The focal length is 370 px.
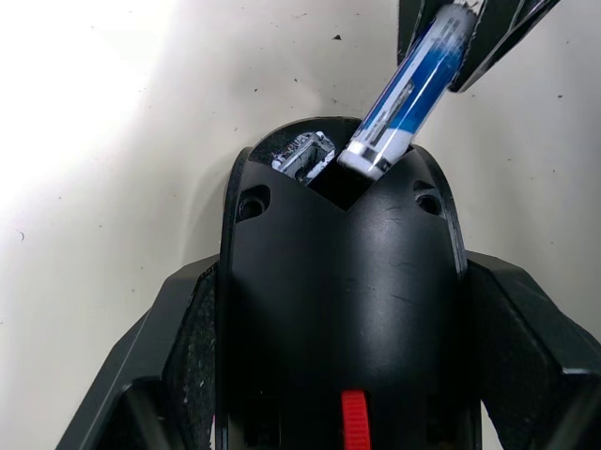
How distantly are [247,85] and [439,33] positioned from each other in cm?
7.9

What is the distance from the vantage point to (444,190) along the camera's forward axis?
0.299 feet

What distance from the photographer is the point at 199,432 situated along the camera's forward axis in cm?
6.6

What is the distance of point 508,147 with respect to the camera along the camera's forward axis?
13.2 centimetres

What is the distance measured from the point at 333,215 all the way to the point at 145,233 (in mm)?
70

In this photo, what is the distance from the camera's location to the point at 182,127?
0.136 m

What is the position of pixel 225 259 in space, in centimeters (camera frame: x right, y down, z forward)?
(-1.8, 0.8, 8.5)

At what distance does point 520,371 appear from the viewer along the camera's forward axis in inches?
2.46

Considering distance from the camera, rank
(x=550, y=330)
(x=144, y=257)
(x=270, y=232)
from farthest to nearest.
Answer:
(x=144, y=257) > (x=270, y=232) > (x=550, y=330)

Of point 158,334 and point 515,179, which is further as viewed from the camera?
point 515,179

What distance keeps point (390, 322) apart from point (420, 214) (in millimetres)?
27

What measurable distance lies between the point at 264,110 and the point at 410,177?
7.3 centimetres

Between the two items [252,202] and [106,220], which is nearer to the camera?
[252,202]

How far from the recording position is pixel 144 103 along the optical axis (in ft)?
0.460

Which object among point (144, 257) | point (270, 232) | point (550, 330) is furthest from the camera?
point (144, 257)

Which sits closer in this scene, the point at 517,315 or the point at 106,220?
the point at 517,315

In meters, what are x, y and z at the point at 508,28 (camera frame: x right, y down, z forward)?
(0.047, -0.045, 0.084)

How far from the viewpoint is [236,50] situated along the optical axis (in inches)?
6.00

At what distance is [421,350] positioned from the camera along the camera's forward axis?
0.076m

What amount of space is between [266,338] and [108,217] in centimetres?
8.1

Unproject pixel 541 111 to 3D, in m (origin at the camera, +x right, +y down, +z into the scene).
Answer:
(0.088, -0.042, 0.136)

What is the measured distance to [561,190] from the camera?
12.6 cm

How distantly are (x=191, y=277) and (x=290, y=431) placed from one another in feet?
0.119
